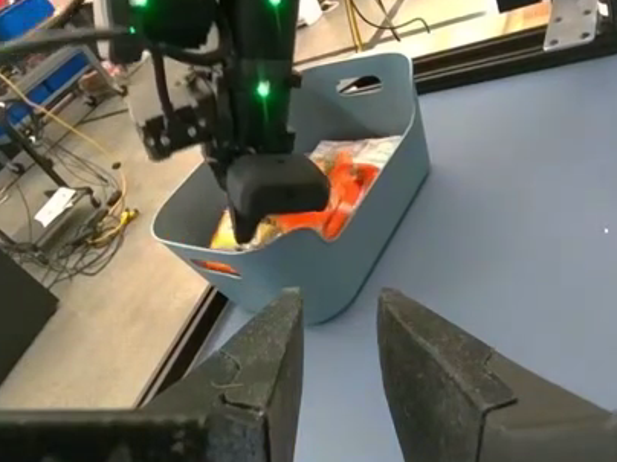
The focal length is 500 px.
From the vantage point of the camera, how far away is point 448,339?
8.0 cm

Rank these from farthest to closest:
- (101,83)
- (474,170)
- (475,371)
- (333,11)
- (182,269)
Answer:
1. (101,83)
2. (333,11)
3. (182,269)
4. (474,170)
5. (475,371)

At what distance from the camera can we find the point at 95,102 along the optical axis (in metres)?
5.118

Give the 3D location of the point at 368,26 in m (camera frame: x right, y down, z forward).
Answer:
(0.389, -1.330, 3.193)

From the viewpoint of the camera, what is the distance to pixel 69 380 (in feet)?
6.595

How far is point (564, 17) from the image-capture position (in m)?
0.574

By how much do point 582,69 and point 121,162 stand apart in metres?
3.521

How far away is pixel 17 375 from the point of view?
2.206m

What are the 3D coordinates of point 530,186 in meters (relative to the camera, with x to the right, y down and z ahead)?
(0.198, -0.040, 0.445)

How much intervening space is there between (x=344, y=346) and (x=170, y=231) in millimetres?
198

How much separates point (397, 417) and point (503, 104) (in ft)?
1.749

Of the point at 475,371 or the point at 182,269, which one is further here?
the point at 182,269

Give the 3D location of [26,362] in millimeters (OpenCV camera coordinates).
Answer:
(-1306, 608, 2251)

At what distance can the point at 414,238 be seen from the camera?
1.526ft

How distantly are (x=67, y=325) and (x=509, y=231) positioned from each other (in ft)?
7.741

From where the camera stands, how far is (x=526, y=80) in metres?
0.567

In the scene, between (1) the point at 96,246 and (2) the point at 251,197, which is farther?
(1) the point at 96,246

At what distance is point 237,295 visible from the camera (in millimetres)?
453

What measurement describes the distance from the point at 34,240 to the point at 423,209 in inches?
119.29

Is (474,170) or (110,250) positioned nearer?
(474,170)

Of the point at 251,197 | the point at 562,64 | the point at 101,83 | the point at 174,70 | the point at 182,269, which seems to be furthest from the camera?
the point at 101,83

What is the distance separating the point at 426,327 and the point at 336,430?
305 mm

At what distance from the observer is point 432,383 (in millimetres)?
74
